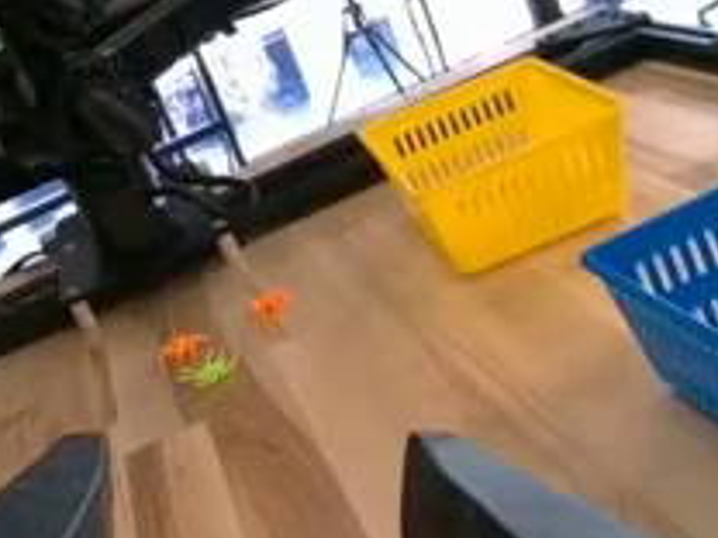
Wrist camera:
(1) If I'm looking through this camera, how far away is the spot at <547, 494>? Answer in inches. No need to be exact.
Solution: 4 inches
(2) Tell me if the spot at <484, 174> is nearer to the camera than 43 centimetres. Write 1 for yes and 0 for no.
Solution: 0
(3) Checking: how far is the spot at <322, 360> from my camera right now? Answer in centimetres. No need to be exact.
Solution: 57 centimetres
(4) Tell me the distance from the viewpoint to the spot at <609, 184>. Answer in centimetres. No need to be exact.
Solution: 58 centimetres
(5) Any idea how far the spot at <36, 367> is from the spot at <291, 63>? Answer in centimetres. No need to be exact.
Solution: 239 centimetres
